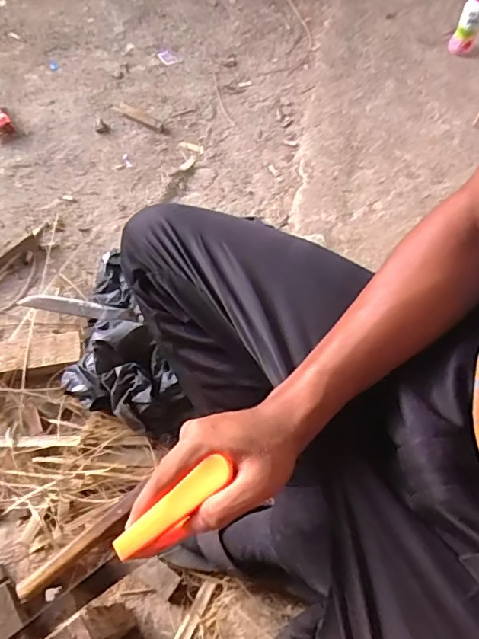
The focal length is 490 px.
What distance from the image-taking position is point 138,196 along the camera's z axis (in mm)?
981

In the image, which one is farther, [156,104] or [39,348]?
[156,104]

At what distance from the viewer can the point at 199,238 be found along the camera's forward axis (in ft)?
1.788

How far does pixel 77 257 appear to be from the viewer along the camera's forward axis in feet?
2.924

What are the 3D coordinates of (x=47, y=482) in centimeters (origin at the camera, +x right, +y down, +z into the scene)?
(-27.6, 23.2, 68.8)

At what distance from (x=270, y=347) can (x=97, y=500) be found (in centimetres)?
36.4

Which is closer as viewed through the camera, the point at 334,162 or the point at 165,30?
the point at 334,162

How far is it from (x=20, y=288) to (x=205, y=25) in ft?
2.842

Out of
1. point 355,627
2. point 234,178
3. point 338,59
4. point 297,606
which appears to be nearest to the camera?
point 355,627

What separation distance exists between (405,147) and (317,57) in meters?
0.344

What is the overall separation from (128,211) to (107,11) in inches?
26.72

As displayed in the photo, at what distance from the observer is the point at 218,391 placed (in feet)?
1.856

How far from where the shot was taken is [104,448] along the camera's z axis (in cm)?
70.7

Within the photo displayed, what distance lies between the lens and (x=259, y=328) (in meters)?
0.499

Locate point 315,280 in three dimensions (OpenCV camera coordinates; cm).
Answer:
(8.0, -4.2, 52.7)

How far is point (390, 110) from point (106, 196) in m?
0.657

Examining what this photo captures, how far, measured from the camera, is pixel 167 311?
0.556 m

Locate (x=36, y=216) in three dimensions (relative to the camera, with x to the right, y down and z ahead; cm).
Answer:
(-40.5, -20.5, 93.5)

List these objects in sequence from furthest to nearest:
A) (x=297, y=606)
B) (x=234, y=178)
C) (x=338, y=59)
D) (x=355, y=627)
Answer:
1. (x=338, y=59)
2. (x=234, y=178)
3. (x=297, y=606)
4. (x=355, y=627)

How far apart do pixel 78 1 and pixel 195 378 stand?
1.229 meters

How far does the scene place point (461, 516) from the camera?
0.345 metres

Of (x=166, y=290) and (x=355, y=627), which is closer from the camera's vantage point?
(x=355, y=627)

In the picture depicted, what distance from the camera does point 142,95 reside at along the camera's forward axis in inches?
43.96
